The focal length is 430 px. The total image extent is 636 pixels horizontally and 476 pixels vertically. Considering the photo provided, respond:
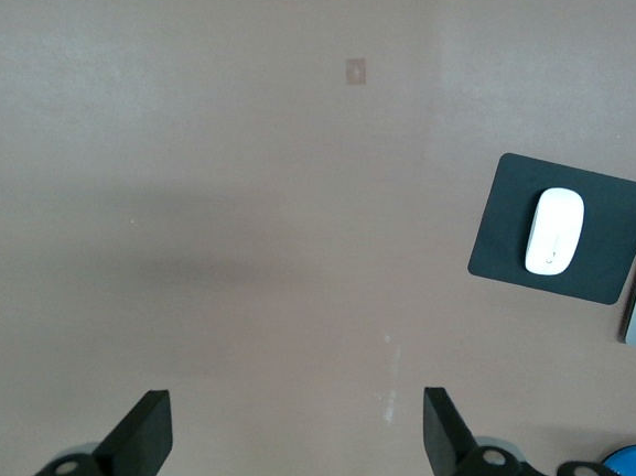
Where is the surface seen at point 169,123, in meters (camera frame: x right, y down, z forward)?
(-0.186, -0.143, 0.535)

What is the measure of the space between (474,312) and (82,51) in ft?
1.967

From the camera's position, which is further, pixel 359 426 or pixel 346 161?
pixel 359 426

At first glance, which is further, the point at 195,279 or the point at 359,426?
the point at 359,426

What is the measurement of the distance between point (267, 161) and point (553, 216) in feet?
1.181

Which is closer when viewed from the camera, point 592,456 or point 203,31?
point 203,31

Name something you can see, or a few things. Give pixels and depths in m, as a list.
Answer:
- mouse (554, 233): 0.518 m

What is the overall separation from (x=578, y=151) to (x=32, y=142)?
0.690 metres

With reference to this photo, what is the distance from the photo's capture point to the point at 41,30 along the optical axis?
51.8 cm

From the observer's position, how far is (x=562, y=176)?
52.6 centimetres

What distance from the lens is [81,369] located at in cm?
62.2

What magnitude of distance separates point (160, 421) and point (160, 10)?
51.0cm

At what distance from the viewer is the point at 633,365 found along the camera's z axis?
577 mm

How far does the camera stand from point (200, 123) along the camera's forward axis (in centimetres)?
53.4

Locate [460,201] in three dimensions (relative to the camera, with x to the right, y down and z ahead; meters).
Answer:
(0.181, -0.047, 0.539)

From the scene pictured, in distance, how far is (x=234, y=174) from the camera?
54.5cm

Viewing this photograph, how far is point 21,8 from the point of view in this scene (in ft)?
1.685

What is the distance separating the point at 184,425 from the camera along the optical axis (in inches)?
24.98
